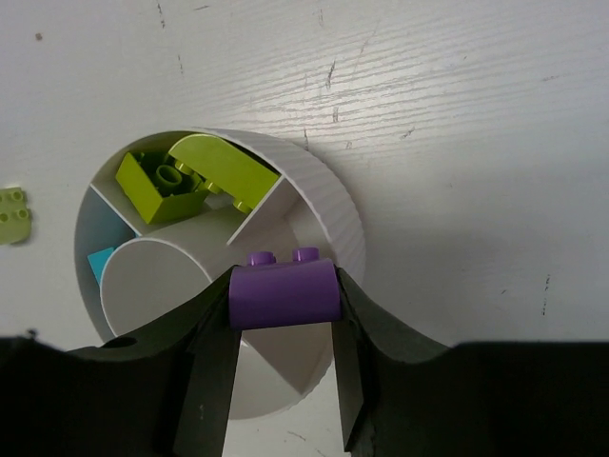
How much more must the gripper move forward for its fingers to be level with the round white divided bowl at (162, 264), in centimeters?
1.3 cm.
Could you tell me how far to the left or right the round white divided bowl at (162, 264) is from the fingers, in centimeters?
5.8 cm left.
